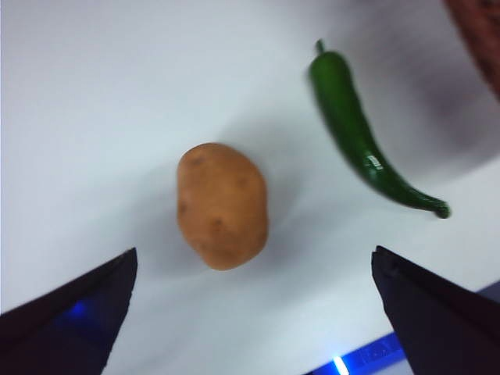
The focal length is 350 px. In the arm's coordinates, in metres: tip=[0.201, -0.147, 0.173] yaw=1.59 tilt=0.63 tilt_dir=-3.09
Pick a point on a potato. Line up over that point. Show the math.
Potato: pixel (222, 204)
Going straight down, the gripper lands at: (261, 273)
Gap right in the picture ≈ -0.022 m
Gap up in the picture ≈ 0.039 m
Picture right, in the arm's axes = (cos(yaw), sin(yaw)) = (cos(1.59), sin(1.59)) = (-0.019, 1.000)
Picture up, in the arm's axes = (-sin(yaw), cos(yaw)) = (-1.000, -0.019)
Move = gap right × picture right + gap up × picture up = -0.022 × (-0.019, 1.000) + 0.039 × (-1.000, -0.019) = (-0.039, -0.023) m
New position = tip + move = (0.201, -0.147) + (-0.039, -0.023) = (0.162, -0.170) m
Length of the move = √((-0.039)² + (-0.023)²) = 0.045 m
Already lined up (within 0.02 m)? 0.045 ≥ 0.02, so no
